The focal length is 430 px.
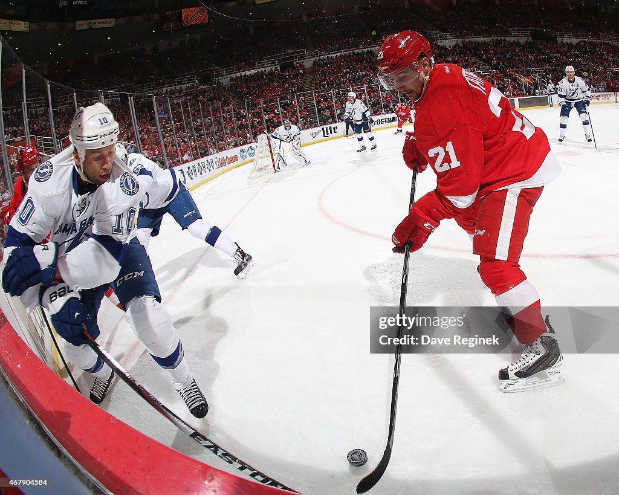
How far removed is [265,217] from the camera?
17.9 feet

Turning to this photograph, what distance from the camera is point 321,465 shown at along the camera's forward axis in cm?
161

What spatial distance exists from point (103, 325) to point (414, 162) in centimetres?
240

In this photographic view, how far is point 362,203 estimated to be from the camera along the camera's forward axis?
17.6 ft

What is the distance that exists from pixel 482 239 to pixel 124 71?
2451cm

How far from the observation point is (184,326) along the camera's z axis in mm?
2881

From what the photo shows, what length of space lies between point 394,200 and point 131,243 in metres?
3.78

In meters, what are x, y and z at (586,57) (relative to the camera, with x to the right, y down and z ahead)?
(15.03, -10.30, 23.31)

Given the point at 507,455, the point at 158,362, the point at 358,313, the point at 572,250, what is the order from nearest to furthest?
the point at 507,455 < the point at 158,362 < the point at 358,313 < the point at 572,250

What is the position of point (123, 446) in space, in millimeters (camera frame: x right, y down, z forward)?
(-359, 384, 829)

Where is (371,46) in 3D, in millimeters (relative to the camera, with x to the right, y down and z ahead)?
(3510, -11368, 24344)

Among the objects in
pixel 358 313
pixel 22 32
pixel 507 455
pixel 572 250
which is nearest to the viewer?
pixel 507 455

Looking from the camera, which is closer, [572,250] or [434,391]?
[434,391]

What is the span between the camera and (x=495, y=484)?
144 centimetres

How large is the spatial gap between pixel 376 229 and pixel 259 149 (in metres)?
5.55

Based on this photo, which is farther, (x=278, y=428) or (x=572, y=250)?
(x=572, y=250)

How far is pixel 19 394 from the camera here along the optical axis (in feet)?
3.93

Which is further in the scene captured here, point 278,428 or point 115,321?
point 115,321

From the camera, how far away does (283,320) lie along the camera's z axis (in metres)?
2.77

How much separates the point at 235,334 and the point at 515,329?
1.59 m

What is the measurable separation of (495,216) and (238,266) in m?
2.23

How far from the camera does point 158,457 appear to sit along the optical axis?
2.57 feet

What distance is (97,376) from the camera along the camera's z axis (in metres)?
2.16
